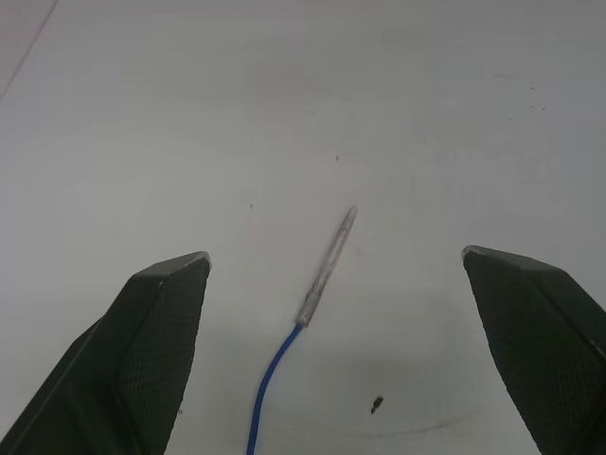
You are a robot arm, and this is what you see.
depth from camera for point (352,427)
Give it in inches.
5.2in

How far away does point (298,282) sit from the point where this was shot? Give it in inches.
6.3in

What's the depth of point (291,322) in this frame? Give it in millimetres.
155mm

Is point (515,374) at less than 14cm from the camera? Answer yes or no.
yes

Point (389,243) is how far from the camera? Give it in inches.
6.2in

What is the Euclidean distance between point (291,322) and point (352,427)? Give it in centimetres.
4.5cm

